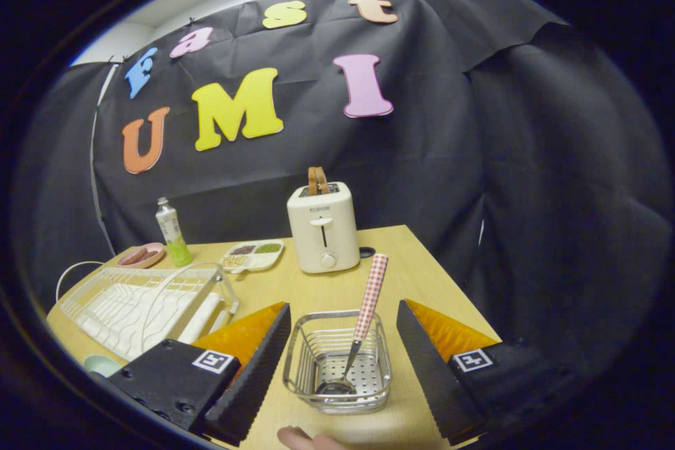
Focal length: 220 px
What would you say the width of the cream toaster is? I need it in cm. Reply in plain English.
Somewhere near 11.4 cm.
